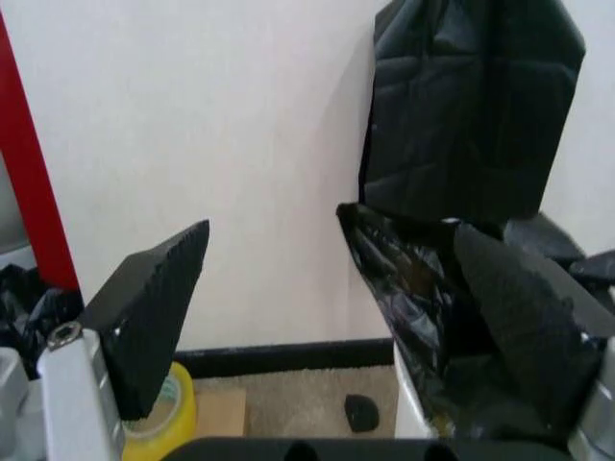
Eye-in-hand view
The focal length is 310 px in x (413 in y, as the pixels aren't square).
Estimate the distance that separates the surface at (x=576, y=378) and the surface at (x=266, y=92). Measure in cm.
42.8 centimetres.

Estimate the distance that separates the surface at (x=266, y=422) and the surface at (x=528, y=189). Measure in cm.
51.5 centimetres.

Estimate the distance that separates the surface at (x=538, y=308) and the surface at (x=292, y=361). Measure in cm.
57.2 centimetres.

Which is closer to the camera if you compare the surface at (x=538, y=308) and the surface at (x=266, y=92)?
The surface at (x=538, y=308).

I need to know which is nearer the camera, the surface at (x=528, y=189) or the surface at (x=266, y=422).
The surface at (x=528, y=189).

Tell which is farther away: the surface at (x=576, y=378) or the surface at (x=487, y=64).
The surface at (x=487, y=64).

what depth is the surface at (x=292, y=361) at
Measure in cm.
61.8 centimetres.

